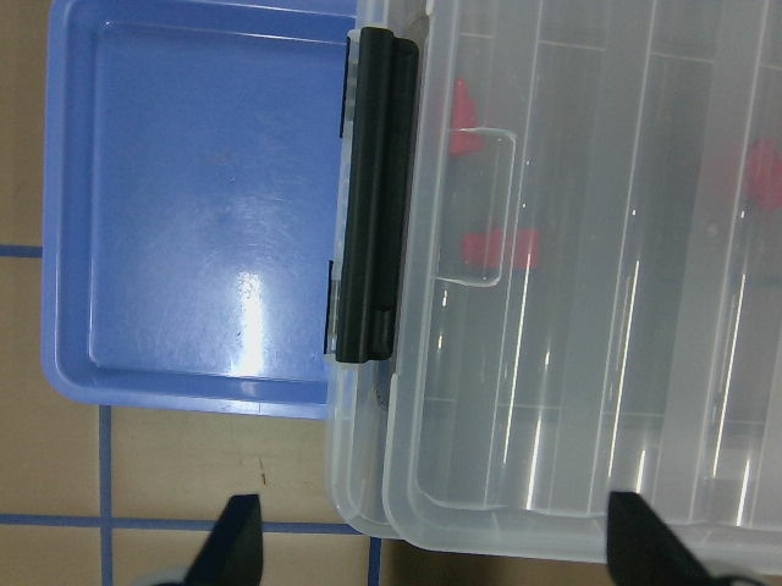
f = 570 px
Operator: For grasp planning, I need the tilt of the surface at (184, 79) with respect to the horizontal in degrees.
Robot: 0°
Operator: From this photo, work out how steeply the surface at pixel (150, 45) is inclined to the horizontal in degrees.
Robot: 0°
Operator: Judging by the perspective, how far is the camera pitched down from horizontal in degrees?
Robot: 83°
